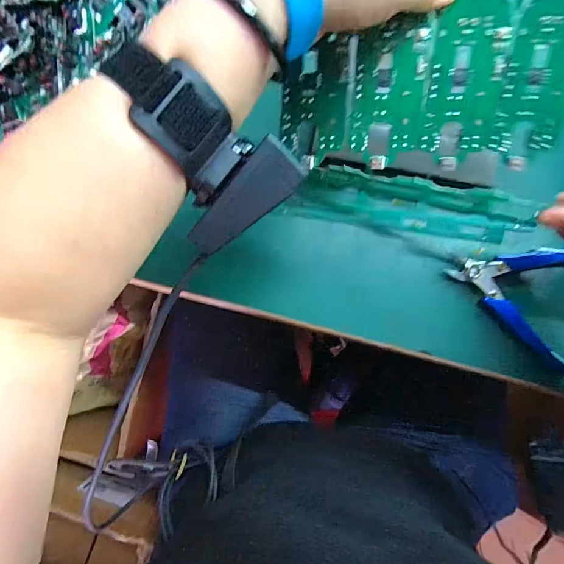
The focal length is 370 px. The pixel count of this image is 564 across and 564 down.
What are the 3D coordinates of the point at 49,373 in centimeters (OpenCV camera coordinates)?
(-10.5, 4.2, 16.6)

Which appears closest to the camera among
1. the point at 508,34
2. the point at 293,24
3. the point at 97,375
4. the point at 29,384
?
the point at 29,384

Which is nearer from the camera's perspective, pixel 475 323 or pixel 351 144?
pixel 351 144

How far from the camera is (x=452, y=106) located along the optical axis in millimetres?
254

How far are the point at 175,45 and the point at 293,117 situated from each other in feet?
0.369

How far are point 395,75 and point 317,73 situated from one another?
0.050 metres

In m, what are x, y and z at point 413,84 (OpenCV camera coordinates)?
(0.085, -0.126, 0.249)

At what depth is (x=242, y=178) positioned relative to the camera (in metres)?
0.199

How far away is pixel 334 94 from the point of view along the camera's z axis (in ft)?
0.844

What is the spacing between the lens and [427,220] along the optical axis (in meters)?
0.306

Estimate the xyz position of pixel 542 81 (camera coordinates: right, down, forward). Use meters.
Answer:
(0.166, -0.126, 0.246)

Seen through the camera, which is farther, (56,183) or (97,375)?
(97,375)

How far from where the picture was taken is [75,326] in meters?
0.178

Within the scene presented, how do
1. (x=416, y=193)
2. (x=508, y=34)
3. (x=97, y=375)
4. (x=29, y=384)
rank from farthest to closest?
(x=97, y=375)
(x=416, y=193)
(x=508, y=34)
(x=29, y=384)

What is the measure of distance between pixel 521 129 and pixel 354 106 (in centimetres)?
11.5

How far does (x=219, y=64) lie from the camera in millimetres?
172

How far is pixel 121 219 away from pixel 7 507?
124mm

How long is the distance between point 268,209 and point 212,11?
89 mm

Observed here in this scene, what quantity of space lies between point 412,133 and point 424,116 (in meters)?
0.015

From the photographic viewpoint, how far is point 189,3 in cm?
17.1

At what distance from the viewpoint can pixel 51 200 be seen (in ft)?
0.529

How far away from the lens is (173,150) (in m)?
0.174

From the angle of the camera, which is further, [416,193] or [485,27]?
[416,193]
